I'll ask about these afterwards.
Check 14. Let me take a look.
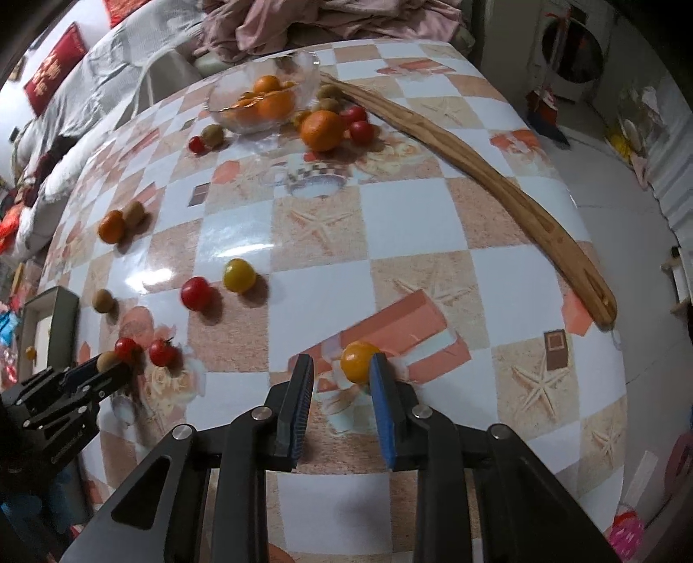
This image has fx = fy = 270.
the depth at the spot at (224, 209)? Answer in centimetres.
19.9 cm.
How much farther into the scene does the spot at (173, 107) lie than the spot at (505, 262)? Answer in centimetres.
15.6 cm.
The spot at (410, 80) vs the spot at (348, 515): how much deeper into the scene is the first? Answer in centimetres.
11.2 cm.
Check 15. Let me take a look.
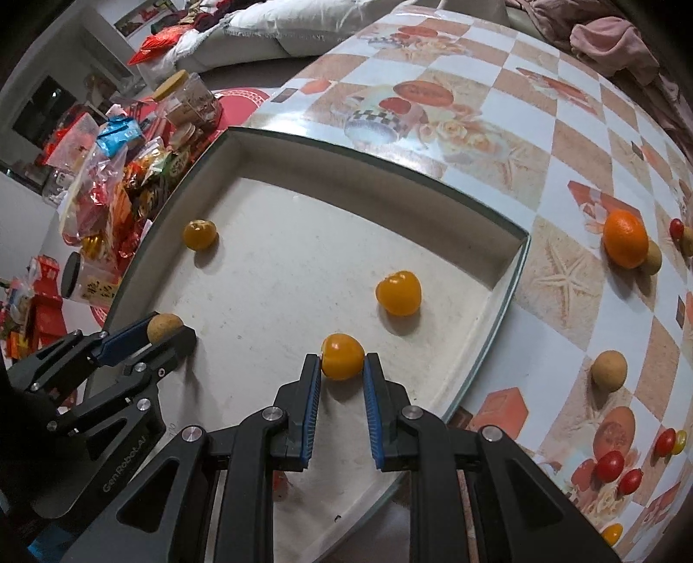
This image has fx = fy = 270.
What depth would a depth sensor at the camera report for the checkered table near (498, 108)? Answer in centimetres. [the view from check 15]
15.1 cm.
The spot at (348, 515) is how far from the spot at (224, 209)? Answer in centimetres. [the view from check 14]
23.9 cm.
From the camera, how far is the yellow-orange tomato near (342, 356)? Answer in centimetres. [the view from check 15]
11.1 cm.
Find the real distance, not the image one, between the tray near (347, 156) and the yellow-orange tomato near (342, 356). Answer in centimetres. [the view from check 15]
10.4 cm.
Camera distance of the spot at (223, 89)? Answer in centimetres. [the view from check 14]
21.5 cm.
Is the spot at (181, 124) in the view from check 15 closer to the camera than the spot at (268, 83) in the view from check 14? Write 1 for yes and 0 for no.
0
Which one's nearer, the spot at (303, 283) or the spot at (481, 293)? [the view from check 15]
The spot at (481, 293).
